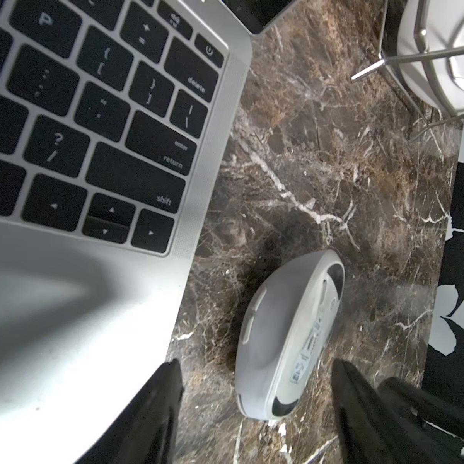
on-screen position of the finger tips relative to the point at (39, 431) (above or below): Above.
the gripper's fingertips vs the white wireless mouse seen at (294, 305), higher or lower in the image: Lower.
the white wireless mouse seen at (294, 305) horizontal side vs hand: Right.
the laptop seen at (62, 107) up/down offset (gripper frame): 8 centimetres up.
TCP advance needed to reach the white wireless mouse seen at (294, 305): 5 centimetres.
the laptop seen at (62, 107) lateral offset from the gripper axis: 7 centimetres left.
